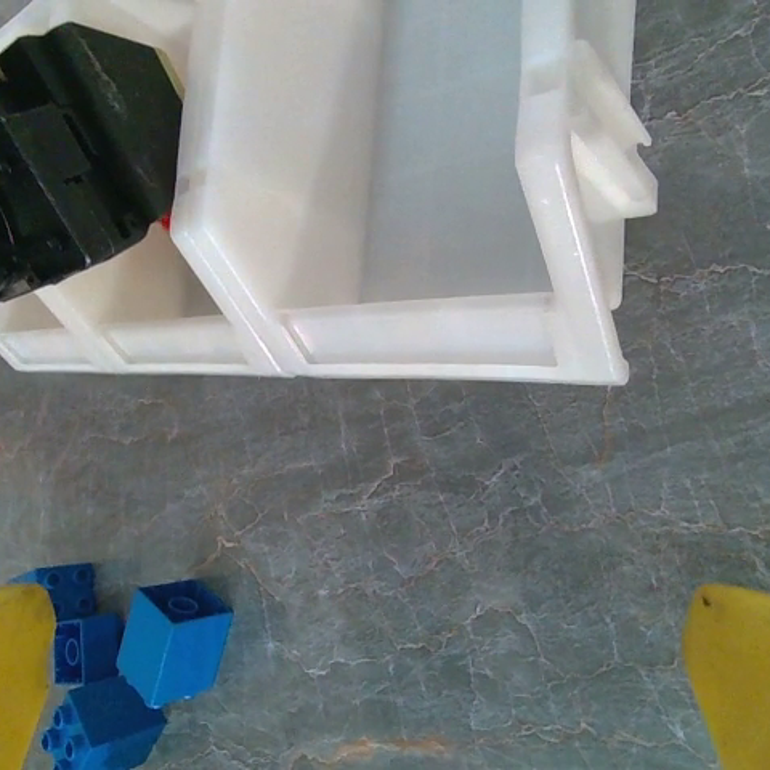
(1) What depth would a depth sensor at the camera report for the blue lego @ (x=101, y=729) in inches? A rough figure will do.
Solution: 11 inches.
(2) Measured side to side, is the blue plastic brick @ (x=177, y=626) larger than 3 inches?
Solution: No.
